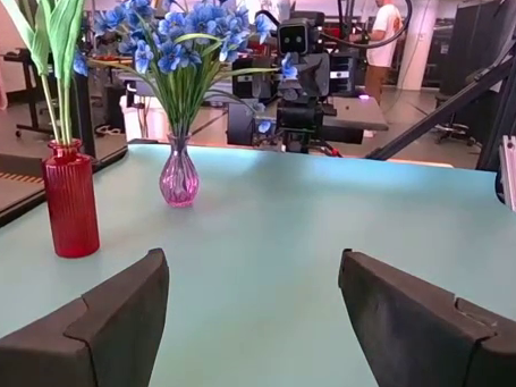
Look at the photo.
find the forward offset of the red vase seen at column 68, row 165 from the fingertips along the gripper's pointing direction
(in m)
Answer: 0.288 meters
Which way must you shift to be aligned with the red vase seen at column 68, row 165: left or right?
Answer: Left
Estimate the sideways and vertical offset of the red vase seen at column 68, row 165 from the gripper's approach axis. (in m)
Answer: Left by 0.179 meters and down by 0.042 meters
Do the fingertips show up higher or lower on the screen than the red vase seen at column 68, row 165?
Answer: Lower
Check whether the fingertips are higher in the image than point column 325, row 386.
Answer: Yes
